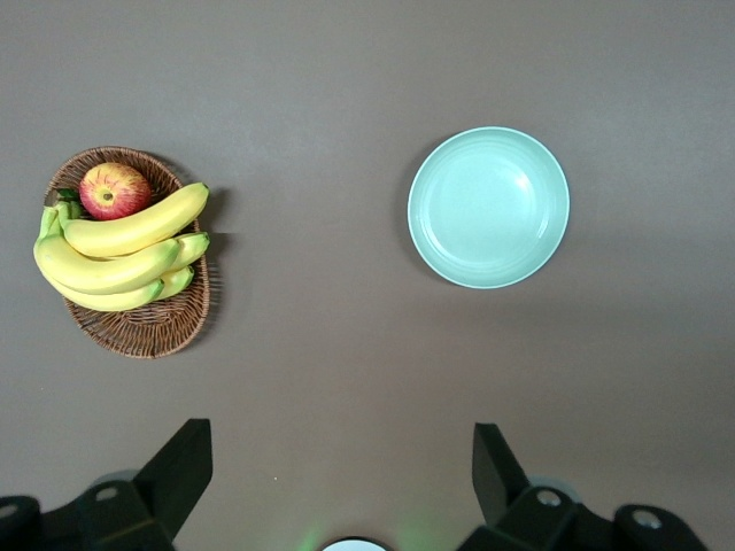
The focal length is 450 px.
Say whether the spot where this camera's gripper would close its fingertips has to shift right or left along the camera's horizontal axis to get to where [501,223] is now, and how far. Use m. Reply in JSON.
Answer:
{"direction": "right", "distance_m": 0.177}

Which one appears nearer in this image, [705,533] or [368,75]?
[368,75]

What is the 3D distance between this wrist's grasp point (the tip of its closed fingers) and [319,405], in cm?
49.9

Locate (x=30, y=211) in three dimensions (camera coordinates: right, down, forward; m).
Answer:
(-0.461, -0.093, 0.597)

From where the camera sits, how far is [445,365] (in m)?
0.622

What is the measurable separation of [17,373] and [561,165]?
2.685 feet

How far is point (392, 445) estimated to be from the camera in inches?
25.73

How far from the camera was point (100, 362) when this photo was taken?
64.4 cm

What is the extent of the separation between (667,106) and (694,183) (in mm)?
102

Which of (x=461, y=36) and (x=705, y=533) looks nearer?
(x=461, y=36)

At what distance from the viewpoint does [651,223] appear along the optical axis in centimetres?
56.6

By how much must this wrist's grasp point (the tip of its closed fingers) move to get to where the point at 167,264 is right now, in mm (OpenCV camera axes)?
(-230, -81, 358)

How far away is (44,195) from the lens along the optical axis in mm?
592

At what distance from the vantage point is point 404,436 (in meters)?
0.649

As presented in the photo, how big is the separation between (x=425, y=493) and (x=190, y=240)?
1.621 ft

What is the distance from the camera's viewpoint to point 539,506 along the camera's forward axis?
0.101 m

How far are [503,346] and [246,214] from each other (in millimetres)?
391

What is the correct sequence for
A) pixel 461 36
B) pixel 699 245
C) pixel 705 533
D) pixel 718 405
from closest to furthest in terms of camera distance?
pixel 461 36 < pixel 699 245 < pixel 718 405 < pixel 705 533

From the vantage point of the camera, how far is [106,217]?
1.724 ft

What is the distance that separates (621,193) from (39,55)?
29.62 inches

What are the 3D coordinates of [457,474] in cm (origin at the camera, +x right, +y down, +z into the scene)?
(12.9, 28.9, 65.9)

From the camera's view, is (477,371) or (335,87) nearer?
(335,87)

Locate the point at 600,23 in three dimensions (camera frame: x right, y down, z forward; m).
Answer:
(0.270, -0.303, 0.520)

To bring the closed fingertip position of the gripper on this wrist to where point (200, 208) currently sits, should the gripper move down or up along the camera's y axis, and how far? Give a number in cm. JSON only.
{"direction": "up", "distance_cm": 14.9}

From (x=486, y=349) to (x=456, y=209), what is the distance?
0.198 m

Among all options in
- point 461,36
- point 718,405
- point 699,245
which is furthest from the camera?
point 718,405

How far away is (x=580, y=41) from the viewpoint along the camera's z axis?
1.723 ft
